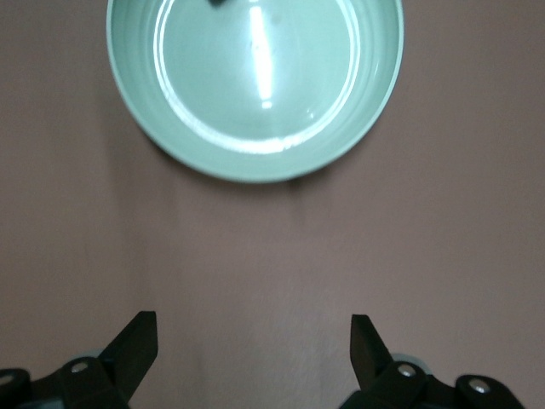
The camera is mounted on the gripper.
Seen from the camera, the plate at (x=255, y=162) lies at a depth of 23.4 cm.
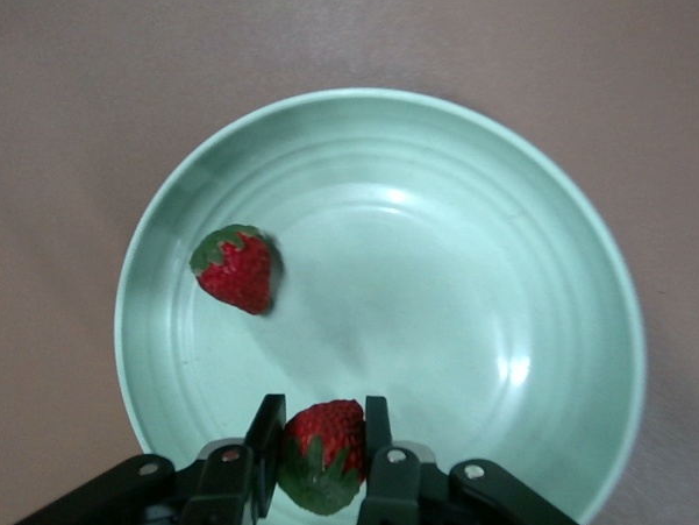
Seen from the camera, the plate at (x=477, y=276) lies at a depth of 17.7 cm.
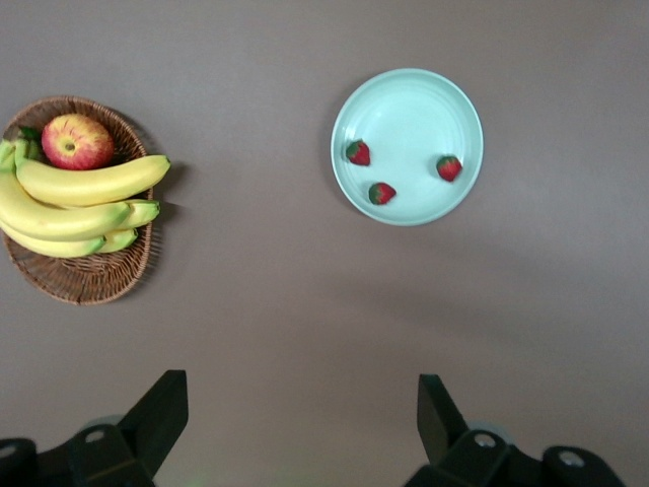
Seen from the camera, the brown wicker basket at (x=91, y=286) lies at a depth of 56.2 cm.
